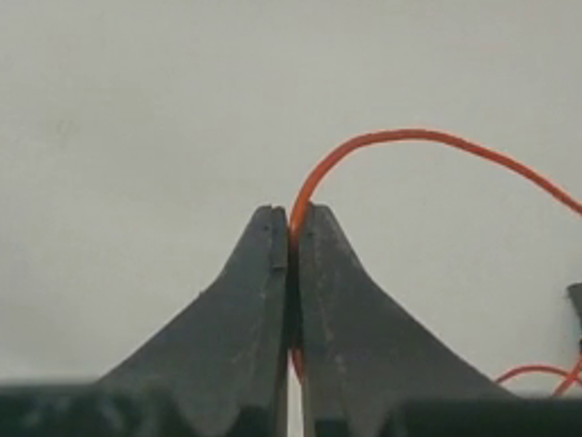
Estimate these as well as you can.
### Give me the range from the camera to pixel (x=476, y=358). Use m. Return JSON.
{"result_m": 0.565}

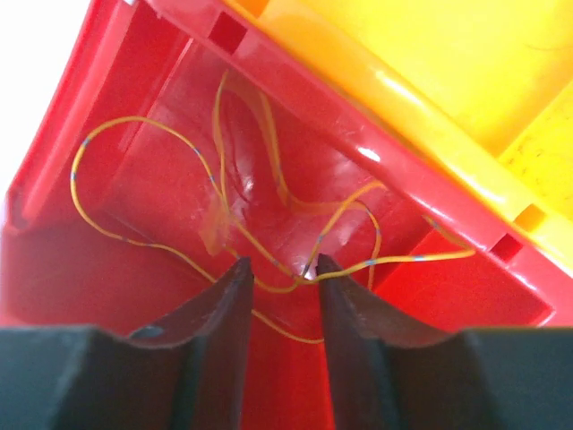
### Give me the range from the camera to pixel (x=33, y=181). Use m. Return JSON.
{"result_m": 0.127}

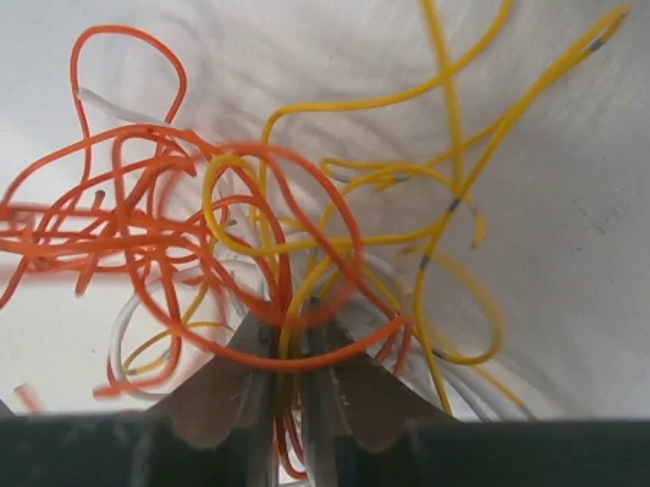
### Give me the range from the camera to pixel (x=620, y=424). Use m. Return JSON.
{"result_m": 0.034}

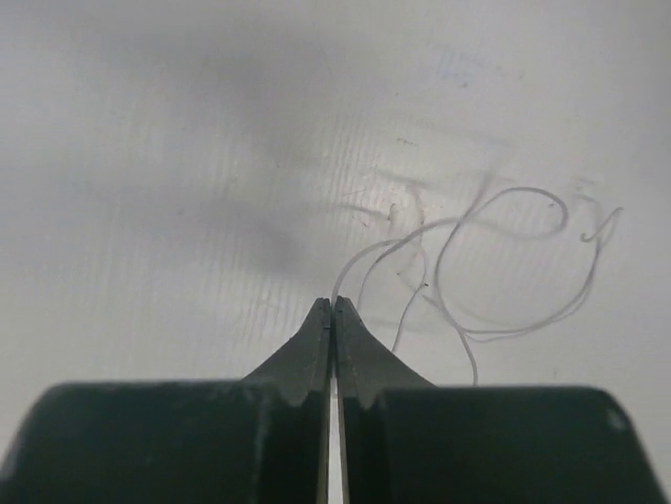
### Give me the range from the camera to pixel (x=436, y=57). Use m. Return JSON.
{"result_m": 0.185}

